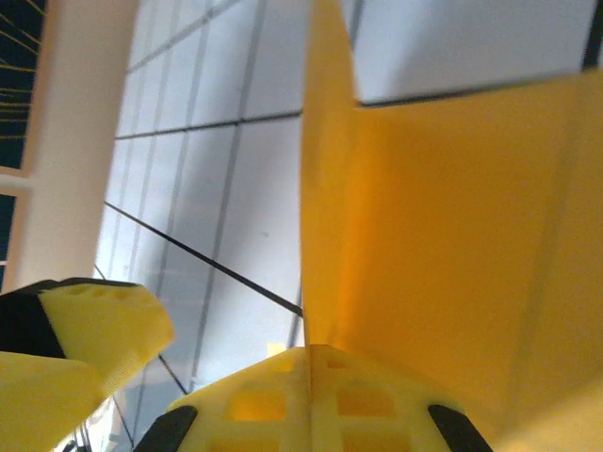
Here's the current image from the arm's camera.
What is the Euclidean distance between the point at x=251, y=242 and the point at x=388, y=65?
[A] 6 cm [B] 12 cm [C] 26 cm
B
Tell me how far into the scene the point at x=471, y=152 sits, measured from the camera.
[A] 2 cm [B] 6 cm [C] 12 cm [D] 3 cm
C
What's the camera's distance to the point at x=388, y=65?
[A] 23 cm [B] 16 cm
B
Give me the direct distance from the point at x=471, y=152 to the point at x=23, y=412.
[A] 6 cm [B] 15 cm [C] 10 cm [D] 23 cm
B
Along the viewing direction, how far away is the point at x=271, y=93?
[A] 11 cm [B] 23 cm
B
What's the z-distance of the point at x=39, y=99 from the camera?
[A] 57 cm [B] 89 cm [C] 139 cm [D] 37 cm
A
How far off is the point at x=251, y=242 from whoever took this picture?
[A] 23 cm [B] 42 cm [C] 80 cm
A
Which is the more faraway one, the point at x=203, y=347 or the point at x=23, y=412?
[A] the point at x=203, y=347 [B] the point at x=23, y=412
A
